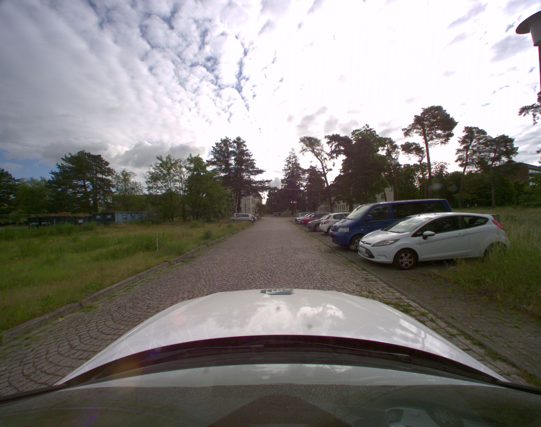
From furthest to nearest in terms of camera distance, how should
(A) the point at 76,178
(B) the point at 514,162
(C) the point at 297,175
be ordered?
(C) the point at 297,175 → (A) the point at 76,178 → (B) the point at 514,162

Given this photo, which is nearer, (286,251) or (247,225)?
(286,251)

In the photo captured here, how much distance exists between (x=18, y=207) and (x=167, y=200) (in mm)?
62956

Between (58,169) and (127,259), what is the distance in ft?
209

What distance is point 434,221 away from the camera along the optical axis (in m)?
6.51

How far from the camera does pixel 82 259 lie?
6425mm

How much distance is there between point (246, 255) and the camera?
24.1 ft

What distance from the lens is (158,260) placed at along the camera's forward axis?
6576 millimetres

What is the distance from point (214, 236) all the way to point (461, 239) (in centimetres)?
1130

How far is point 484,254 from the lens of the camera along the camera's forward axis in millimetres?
4426

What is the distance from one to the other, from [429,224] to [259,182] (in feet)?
154

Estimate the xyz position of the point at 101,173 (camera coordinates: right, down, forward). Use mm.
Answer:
(-48266, -10622, 56565)

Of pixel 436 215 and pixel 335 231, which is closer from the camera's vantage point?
pixel 436 215

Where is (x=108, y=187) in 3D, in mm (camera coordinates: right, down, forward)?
(-47623, -7063, 57940)

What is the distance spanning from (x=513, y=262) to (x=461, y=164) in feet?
214

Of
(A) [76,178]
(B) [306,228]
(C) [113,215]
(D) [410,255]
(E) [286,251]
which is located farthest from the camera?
(A) [76,178]

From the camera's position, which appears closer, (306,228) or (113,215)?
(306,228)

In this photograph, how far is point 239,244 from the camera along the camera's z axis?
32.5ft

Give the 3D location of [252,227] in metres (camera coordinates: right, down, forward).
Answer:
(-2.47, 1.67, 23.10)

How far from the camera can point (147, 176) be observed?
3002 centimetres

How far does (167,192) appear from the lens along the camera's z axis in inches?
1081

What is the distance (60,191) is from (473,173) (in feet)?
330

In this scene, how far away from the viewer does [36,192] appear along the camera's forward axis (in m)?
52.2
